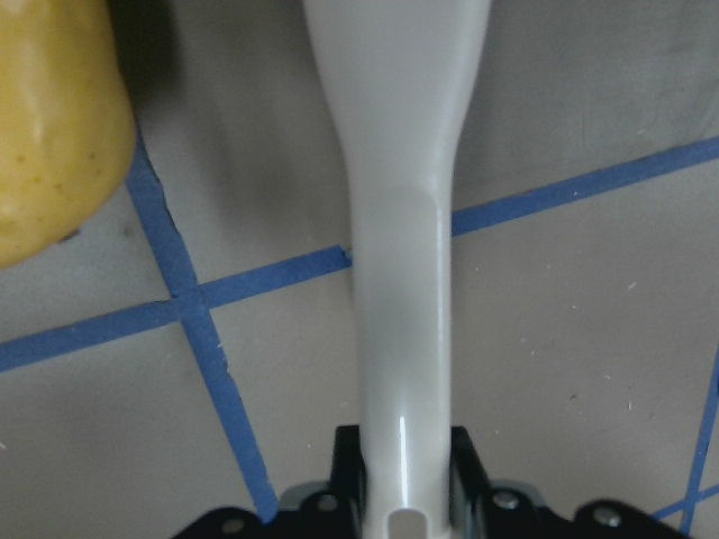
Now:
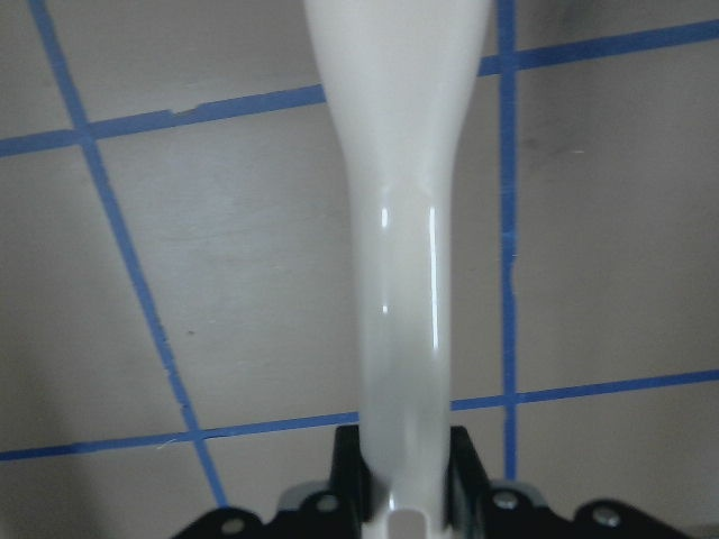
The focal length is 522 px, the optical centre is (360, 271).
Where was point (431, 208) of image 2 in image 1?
moved
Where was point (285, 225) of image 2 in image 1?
[483, 372]
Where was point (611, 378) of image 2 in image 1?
out of view
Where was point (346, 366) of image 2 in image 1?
hidden
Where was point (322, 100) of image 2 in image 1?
[560, 201]
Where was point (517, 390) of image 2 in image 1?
[696, 490]
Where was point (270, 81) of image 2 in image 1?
[496, 183]
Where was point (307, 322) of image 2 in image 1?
hidden
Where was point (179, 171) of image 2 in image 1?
[344, 330]
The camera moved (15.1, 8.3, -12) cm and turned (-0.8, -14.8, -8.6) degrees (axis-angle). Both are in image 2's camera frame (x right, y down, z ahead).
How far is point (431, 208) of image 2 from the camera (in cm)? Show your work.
Match in image 1: it moved, so can't triangulate
Estimated depth: about 11.8 cm
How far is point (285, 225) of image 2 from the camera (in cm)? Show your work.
Match in image 1: (483, 372)
Lens distortion: small
Without the rotation = (483, 372) rotated by (0.8, 14.8, 8.6) degrees = (619, 404)
Parallax in x = 619 - 285 = 334 px
Pixels from centre = 619 - 360 = 259 px
Depth = (focal length * move right - pixels from centre * move ahead) / parallax = (522 * 15.1 - 259 * (-12)) / 334 = (7882.2 - (-3108)) / 334 = 10990.2 / 334 = 32.9 cm
